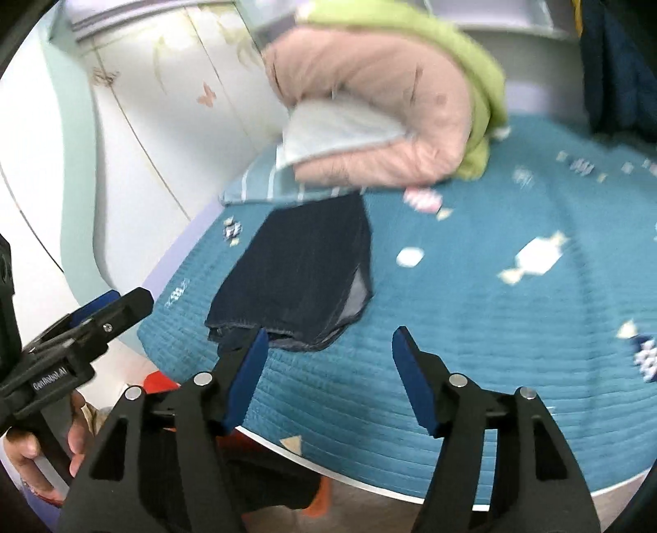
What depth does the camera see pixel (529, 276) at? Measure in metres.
Around 0.300m.

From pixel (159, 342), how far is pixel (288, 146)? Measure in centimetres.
About 56.0cm, straight-line.

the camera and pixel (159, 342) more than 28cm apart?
yes

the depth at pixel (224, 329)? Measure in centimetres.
Somewhere near 37.2cm.

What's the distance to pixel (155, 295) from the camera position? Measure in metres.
Roughly 0.598m from the viewpoint.

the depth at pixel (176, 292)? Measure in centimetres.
Close to 57.0cm.

